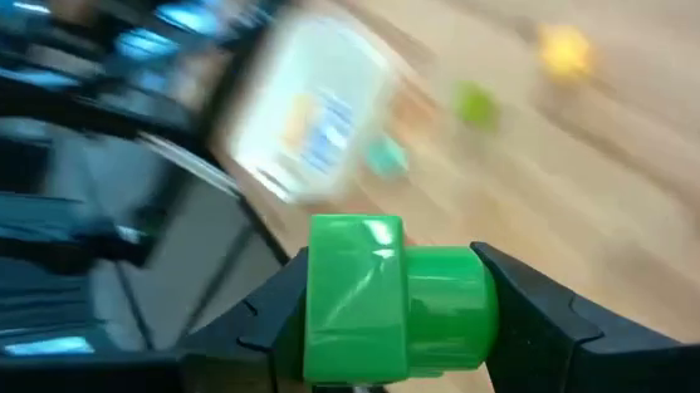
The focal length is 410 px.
* **distance camera to the green brick at (392, 304) (centimeters):** 7.9
* **distance camera to the surface at (189, 163) (centimeters):** 64.0
* **distance camera to the surface at (534, 343) (centimeters):** 7.0
* **distance camera to the surface at (246, 59) (centimeters):** 66.7
